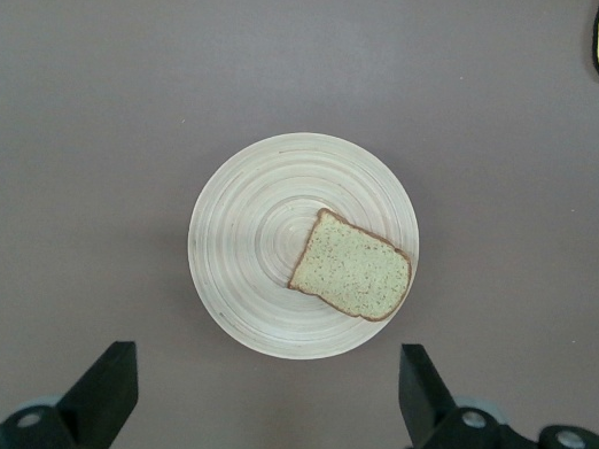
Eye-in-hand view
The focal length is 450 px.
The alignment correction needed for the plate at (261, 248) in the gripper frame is 4 centimeters left and 6 centimeters down.
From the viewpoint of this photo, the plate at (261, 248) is 60 centimeters away.
